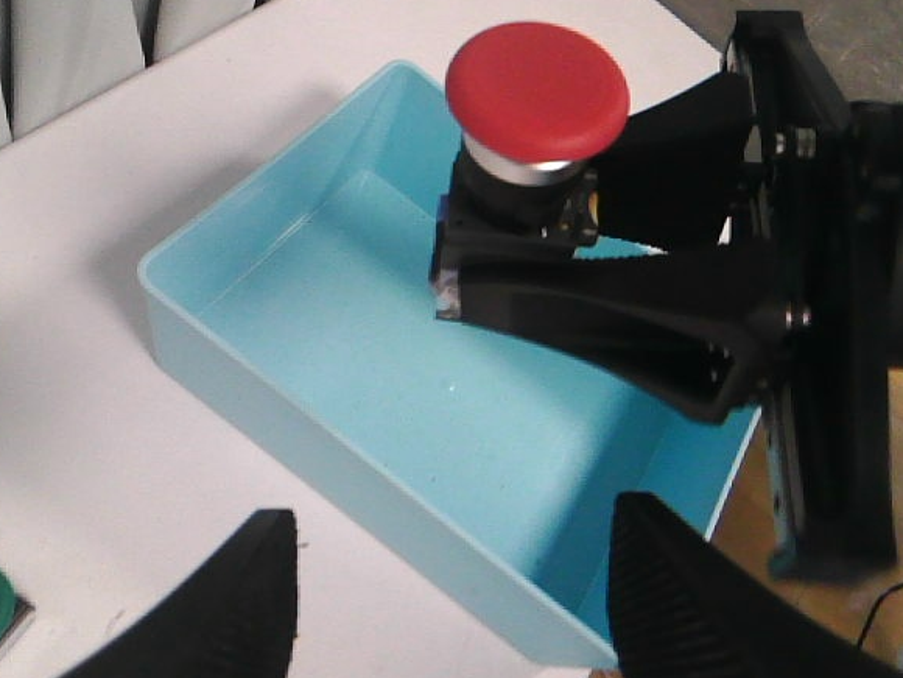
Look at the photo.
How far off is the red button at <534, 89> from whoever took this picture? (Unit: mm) Depth: 152mm.
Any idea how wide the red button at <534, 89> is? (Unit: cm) Somewhere near 3.6cm.
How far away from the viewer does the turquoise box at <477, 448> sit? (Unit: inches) It's roughly 19.5in from the lens.
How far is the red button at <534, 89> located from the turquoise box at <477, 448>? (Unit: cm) Somewhere around 36.5cm.
